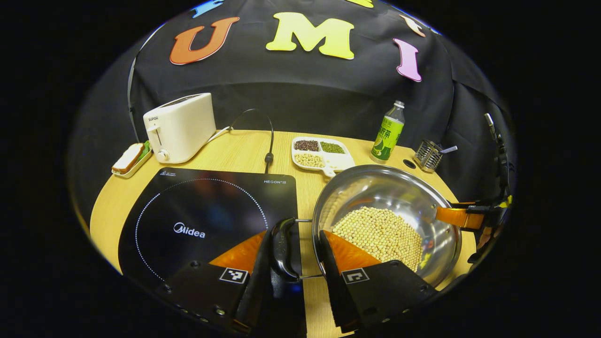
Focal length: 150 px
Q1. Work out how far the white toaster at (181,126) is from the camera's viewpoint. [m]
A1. 0.240 metres.

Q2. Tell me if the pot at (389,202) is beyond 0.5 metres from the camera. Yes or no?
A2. No.

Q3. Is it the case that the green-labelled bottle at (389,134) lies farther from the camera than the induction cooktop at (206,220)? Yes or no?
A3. Yes.

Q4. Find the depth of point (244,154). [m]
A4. 0.351 metres.

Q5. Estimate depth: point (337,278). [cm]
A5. 6.7 centimetres.

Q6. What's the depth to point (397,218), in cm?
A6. 20.8 centimetres.

